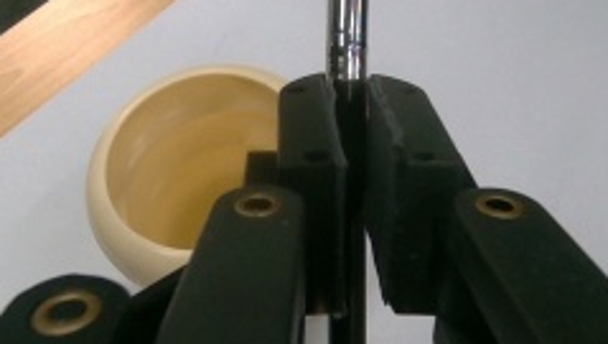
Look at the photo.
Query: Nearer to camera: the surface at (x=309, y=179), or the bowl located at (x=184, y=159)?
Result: The surface at (x=309, y=179)
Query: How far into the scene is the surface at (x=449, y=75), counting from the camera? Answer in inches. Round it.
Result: About 13 inches
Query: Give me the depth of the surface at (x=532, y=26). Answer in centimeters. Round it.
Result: About 35 centimeters
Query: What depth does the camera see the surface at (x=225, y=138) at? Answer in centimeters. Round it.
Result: About 27 centimeters
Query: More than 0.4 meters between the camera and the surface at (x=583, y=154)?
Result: No
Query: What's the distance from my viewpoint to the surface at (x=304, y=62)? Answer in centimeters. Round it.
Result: About 36 centimeters
